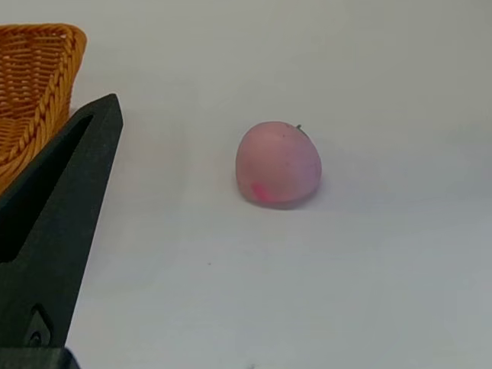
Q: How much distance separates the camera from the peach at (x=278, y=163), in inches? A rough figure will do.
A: 13 inches
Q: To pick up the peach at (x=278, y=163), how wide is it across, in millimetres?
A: 61 millimetres
